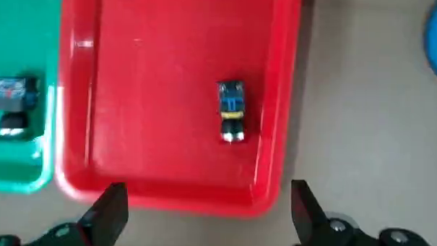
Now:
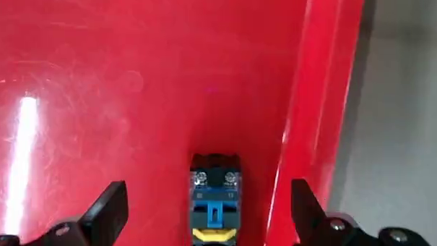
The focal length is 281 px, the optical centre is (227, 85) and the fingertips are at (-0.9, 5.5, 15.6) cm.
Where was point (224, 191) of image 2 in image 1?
[235, 92]
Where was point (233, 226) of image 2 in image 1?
[241, 109]
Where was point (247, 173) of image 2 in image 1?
[248, 89]
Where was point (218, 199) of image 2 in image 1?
[232, 97]
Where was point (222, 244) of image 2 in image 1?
[236, 119]
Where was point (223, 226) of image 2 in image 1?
[236, 110]
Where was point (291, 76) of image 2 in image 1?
[268, 34]
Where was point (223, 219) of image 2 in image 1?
[236, 107]
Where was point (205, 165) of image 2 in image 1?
[225, 81]
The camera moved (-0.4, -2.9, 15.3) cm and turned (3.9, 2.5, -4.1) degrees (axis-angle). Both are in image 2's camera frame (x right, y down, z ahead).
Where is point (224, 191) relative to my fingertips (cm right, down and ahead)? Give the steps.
In image 1: (235, 92)
Lens distortion: small
With the camera's turn undone = (235, 92) rotated by (-3.9, -2.5, 4.1) degrees = (222, 111)
Parallax in y = 111 - 191 = -80 px
Pixels from centre = 111 - 85 = 26 px
Depth = (focal length · move down - pixels from centre · move ahead) / parallax = (281 · (-2.9) - 26 · 15.3) / (-80) = (-814.9 - 397.8) / (-80) = -1212.7 / (-80) = 15.2 cm
Right of the camera = (x - centre x) · depth / focal length = (224 - 227) · 15.2 / 281 = -0.2 cm
Down from the camera = (y - centre y) · depth / focal length = (191 - 85) · 15.2 / 281 = 5.7 cm
Offset = (right, down, depth) - fingertips = (-0.2, 5.7, 15.2) - (-0.9, 5.5, 15.6) = (0.7, 0.2, -0.4) cm
Is that point where the fingertips would close? yes
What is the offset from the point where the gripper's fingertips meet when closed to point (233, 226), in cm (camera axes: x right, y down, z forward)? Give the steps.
In image 1: (241, 109)
Lens distortion: small
With the camera's turn undone = (241, 109) rotated by (-3.9, -2.5, 4.1) degrees = (226, 129)
Parallax in y = 129 - 226 = -97 px
Pixels from centre = 129 - 85 = 44 px
Depth = (focal length · move down - pixels from centre · move ahead) / parallax = (281 · (-2.9) - 44 · 15.3) / (-97) = (-814.9 - 673.2) / (-97) = -1488.1 / (-97) = 15.3 cm
Right of the camera = (x - centre x) · depth / focal length = (233 - 227) · 15.3 / 281 = 0.3 cm
Down from the camera = (y - centre y) · depth / focal length = (226 - 85) · 15.3 / 281 = 7.7 cm
Offset = (right, down, depth) - fingertips = (0.3, 7.7, 15.3) - (-0.9, 5.5, 15.6) = (1.2, 2.2, -0.3) cm
Is that point where the fingertips would close? no
